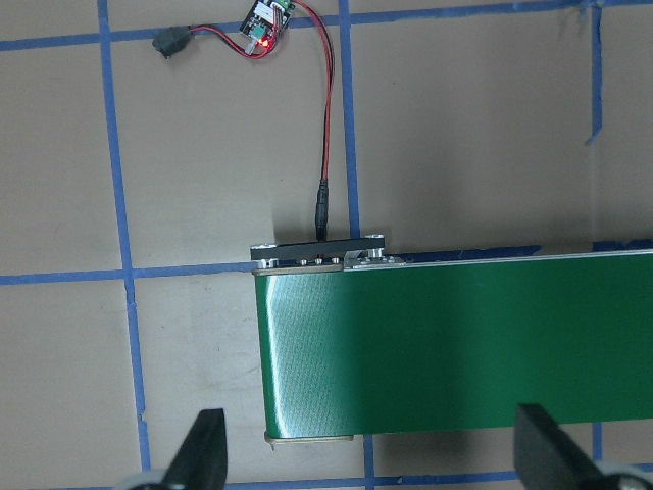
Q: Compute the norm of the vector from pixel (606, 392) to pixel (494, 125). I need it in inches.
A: Close to 10.5 in.
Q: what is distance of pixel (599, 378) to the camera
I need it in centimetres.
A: Its depth is about 41.5 cm.
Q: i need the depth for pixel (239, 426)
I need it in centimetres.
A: I'd estimate 50.5 cm.
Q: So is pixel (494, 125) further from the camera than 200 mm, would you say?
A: yep
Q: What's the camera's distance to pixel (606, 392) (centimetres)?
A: Looks like 41.6 cm.
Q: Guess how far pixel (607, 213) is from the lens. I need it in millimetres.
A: Looks like 475 mm.
